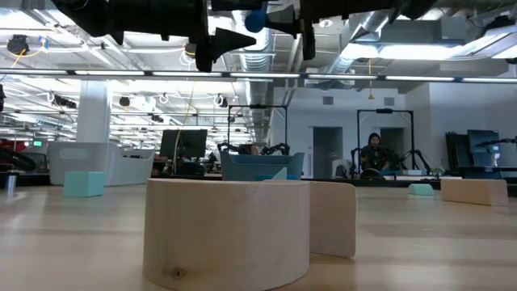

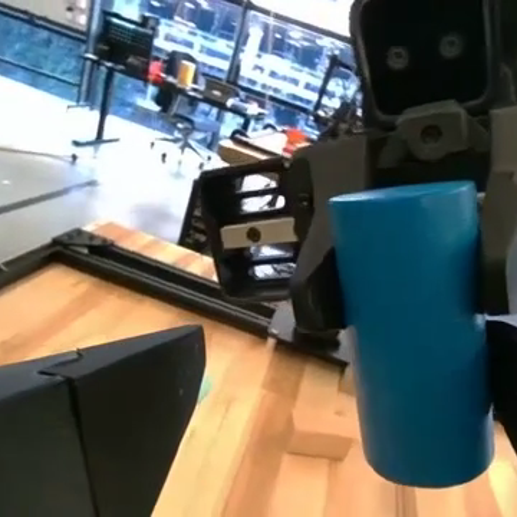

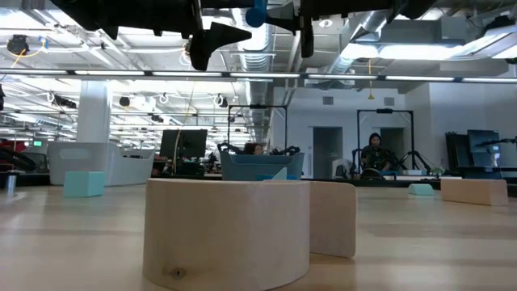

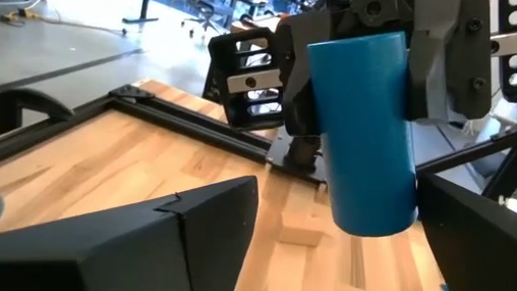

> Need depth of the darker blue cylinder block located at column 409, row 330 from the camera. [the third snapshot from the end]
~9 cm
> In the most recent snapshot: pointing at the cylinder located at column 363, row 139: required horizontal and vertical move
1 cm to the right, then 2 cm up
